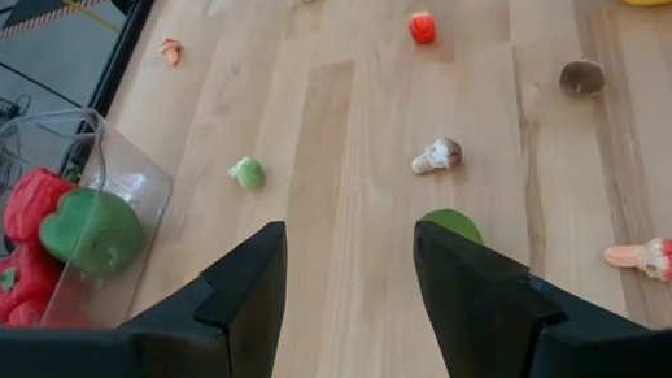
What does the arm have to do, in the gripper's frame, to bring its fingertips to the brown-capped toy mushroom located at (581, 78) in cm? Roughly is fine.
Right by 18 cm; up by 2 cm; forward by 20 cm.

